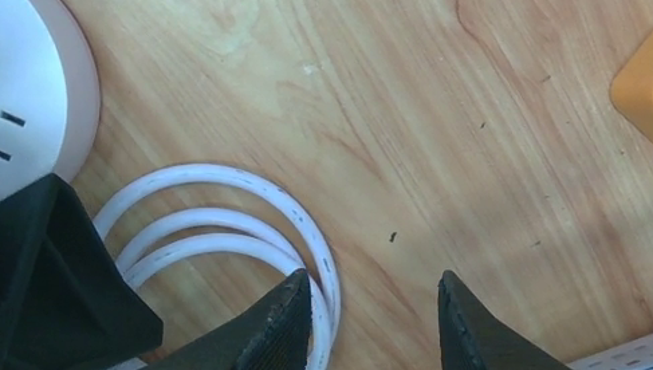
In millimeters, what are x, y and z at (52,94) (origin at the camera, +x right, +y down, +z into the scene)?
(-88, -29, 200)

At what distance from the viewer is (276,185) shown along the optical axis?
230mm

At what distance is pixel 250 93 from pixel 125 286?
0.278 feet

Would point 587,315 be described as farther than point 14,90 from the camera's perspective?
Yes

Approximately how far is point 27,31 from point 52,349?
100 millimetres

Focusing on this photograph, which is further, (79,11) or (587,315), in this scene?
(587,315)

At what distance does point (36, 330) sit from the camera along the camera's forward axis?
17.4 centimetres

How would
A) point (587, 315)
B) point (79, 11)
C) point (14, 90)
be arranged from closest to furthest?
point (14, 90) → point (79, 11) → point (587, 315)

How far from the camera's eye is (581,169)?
234mm

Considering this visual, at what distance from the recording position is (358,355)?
9.75 inches

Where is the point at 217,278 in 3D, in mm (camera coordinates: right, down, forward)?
(-43, 38, 241)

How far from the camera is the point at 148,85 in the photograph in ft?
0.748

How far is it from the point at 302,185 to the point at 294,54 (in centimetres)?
5.1

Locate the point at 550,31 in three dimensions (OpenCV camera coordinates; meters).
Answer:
(0.090, -0.062, 0.224)

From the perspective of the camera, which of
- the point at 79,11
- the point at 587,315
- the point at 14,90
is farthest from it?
the point at 587,315

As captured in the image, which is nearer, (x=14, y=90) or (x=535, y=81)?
(x=14, y=90)

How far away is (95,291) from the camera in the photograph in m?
0.203

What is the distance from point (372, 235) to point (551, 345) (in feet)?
0.319

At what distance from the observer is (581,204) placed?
237 mm

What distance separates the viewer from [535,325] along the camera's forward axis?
0.246m

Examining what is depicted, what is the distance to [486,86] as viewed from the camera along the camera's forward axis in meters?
0.228

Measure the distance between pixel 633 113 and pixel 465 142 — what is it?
0.068 m
